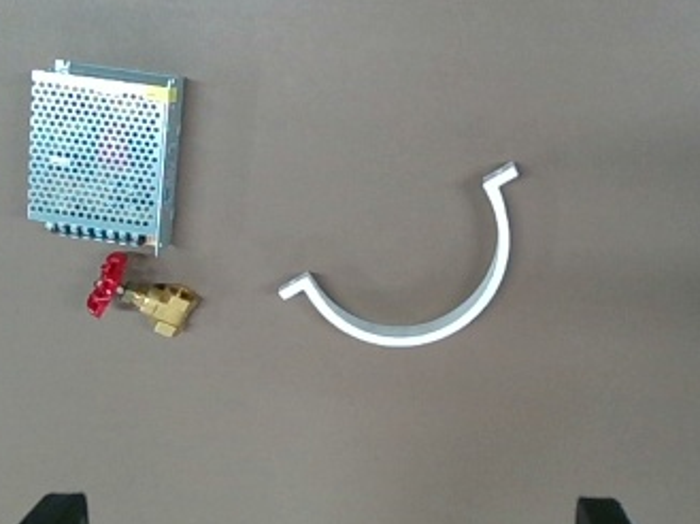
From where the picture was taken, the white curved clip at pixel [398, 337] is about 62 centimetres away.
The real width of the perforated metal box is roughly 10 centimetres.
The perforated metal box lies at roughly 59 centimetres from the camera.
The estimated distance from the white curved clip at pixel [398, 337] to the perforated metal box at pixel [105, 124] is 26 centimetres.
